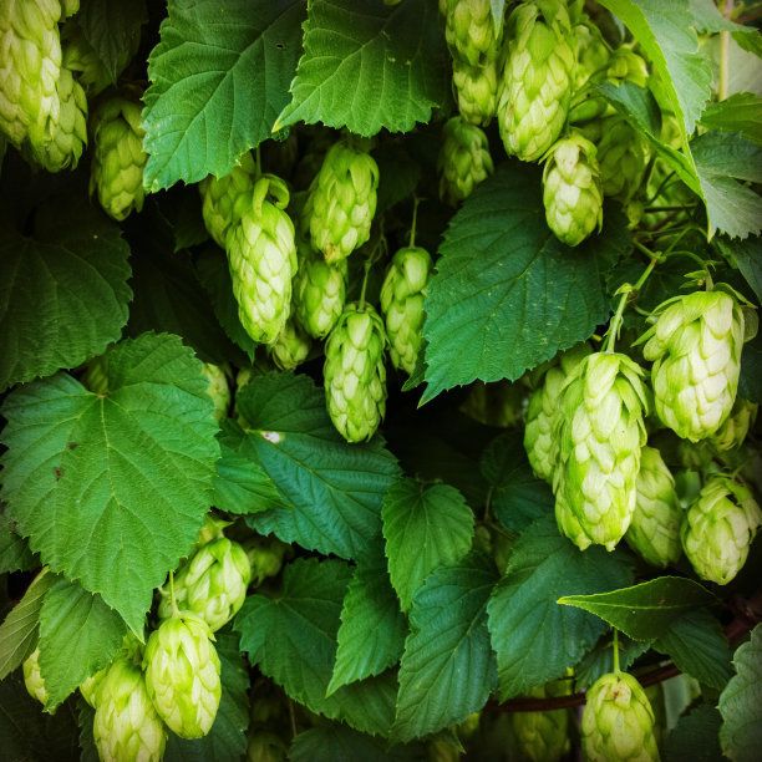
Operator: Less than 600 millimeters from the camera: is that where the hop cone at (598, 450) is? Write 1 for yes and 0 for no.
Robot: 1
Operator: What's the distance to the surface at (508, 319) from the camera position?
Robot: The depth is 344 millimeters.
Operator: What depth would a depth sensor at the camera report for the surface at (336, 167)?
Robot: It's roughly 347 millimeters from the lens.
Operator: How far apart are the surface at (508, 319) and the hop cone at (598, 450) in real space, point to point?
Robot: I get 48 millimeters.
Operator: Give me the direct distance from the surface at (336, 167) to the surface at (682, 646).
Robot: 154 millimeters
